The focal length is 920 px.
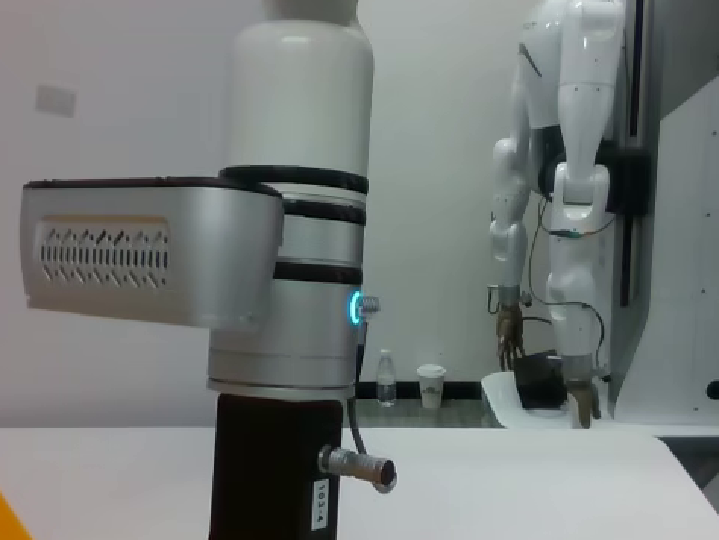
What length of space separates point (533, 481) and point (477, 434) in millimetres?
86

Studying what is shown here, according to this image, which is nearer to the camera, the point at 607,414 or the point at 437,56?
the point at 607,414

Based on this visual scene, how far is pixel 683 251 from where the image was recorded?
1.974 meters

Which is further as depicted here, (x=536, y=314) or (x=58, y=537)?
(x=536, y=314)

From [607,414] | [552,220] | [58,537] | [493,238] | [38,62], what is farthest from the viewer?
[493,238]

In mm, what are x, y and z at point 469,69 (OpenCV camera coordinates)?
(311, -572, 2646)

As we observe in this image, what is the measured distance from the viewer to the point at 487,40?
8.587 feet

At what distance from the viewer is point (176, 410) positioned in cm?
78.1

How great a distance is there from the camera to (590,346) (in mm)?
1906

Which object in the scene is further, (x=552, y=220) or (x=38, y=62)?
(x=552, y=220)

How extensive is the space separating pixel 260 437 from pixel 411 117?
7.915 ft

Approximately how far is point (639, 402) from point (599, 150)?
21.94 inches

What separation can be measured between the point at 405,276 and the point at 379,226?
178mm

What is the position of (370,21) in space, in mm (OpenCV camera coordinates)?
(31, -696, 2597)

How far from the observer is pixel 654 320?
2.009 metres

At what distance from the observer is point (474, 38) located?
8.585ft

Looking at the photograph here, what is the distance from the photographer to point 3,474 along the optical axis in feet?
2.176

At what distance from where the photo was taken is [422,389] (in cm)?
297.5

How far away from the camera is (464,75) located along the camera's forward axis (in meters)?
2.651

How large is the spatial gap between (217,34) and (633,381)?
155.9cm

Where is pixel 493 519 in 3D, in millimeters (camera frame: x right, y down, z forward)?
(84, 157, 590)

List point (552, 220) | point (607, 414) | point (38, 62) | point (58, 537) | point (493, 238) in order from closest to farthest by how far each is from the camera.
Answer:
1. point (58, 537)
2. point (38, 62)
3. point (552, 220)
4. point (607, 414)
5. point (493, 238)

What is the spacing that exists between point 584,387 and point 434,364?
103.1cm
